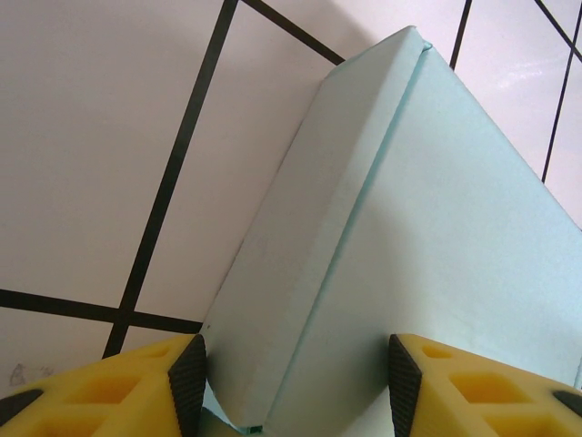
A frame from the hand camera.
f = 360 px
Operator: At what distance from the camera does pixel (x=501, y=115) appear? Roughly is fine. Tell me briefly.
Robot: Maybe 0.18 m.
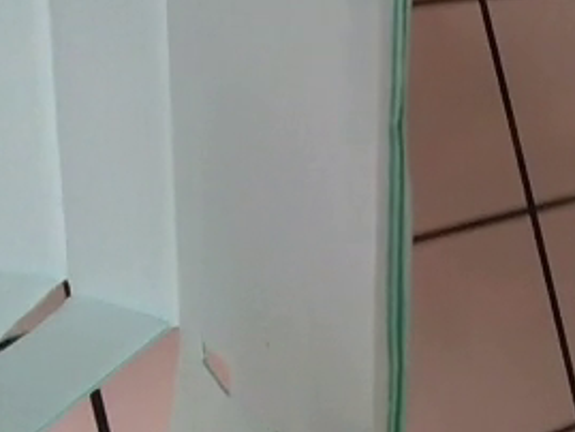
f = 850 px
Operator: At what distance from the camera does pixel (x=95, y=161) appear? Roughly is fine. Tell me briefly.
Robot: Maybe 0.22 m.
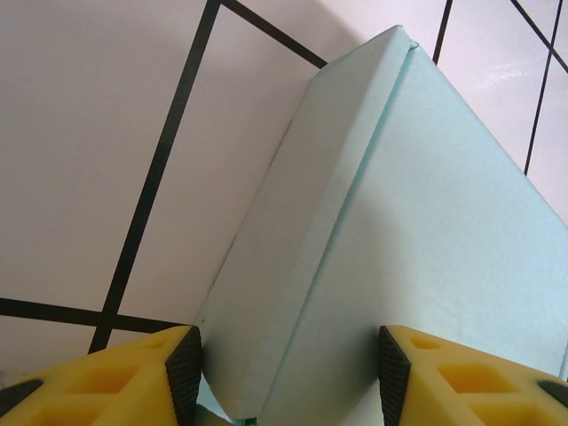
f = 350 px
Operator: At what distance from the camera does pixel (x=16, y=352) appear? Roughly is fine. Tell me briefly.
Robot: Maybe 0.08 m.
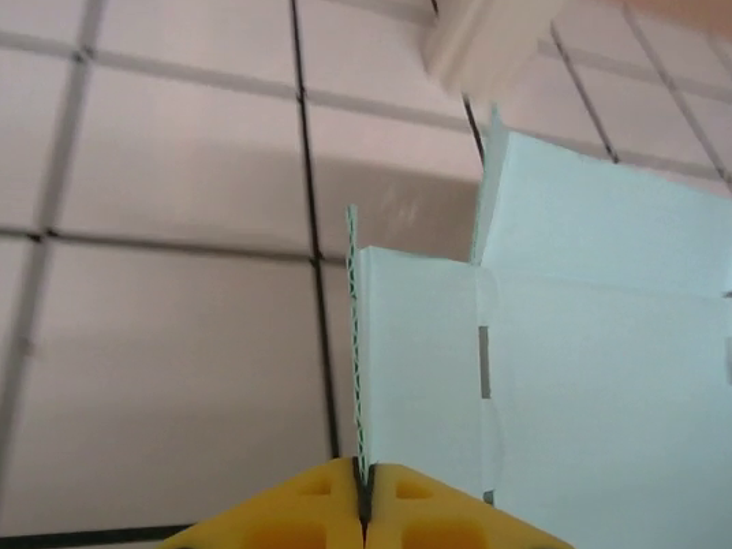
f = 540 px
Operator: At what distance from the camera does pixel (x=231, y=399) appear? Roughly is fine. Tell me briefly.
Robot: Maybe 0.18 m.
